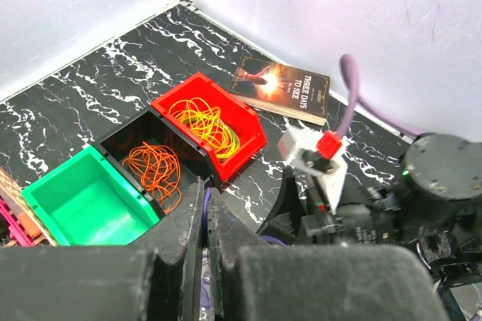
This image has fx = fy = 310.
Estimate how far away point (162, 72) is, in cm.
69.2
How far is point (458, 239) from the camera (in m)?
0.293
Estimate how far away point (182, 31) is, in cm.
77.4
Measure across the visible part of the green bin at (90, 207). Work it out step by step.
True size ≈ 12.9 cm
Edges: (52, 235), (130, 175)
Size in pixels = √((130 - 52)² + (235 - 175)²) = 98 px
